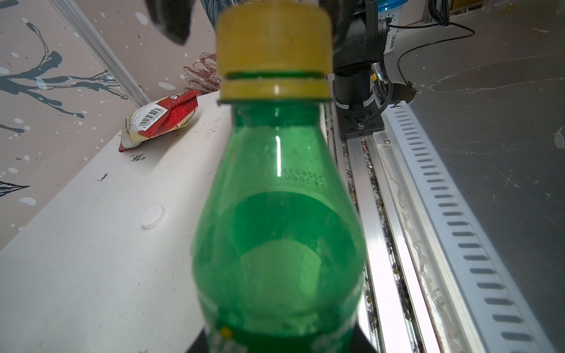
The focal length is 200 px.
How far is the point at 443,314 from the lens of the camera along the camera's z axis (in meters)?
0.17

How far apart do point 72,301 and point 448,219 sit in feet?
1.66

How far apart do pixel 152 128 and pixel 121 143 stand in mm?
250

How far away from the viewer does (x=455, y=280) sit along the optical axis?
0.18m

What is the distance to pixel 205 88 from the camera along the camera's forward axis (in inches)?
29.36

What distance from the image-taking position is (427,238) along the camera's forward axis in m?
0.21

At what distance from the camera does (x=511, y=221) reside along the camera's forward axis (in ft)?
0.64

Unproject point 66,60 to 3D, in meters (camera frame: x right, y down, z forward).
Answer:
(-0.661, -0.322, 0.608)

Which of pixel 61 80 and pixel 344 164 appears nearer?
pixel 344 164

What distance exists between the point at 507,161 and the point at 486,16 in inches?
17.95

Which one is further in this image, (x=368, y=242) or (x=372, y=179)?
(x=372, y=179)

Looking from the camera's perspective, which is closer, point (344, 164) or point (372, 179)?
point (372, 179)

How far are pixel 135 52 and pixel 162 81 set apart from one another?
0.356 ft

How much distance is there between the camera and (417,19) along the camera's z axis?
0.55 m

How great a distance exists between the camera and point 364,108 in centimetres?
36.4

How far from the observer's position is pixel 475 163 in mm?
244

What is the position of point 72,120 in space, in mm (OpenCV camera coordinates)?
(-639, -147, 607)

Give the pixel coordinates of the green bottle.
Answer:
(275,214)
